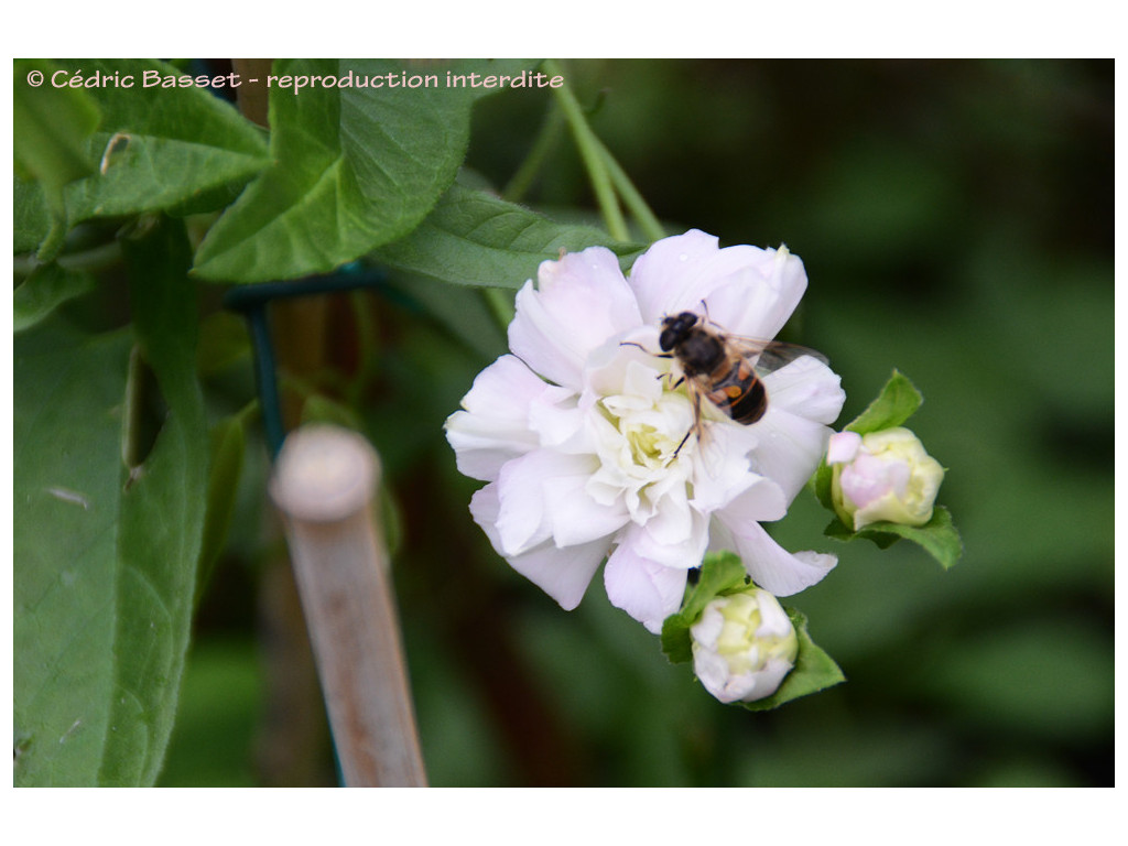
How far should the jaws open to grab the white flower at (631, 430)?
4.2 cm.
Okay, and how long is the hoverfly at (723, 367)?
2.0 cm.
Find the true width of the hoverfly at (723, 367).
1.4 cm.
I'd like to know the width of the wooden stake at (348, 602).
1.0 cm.
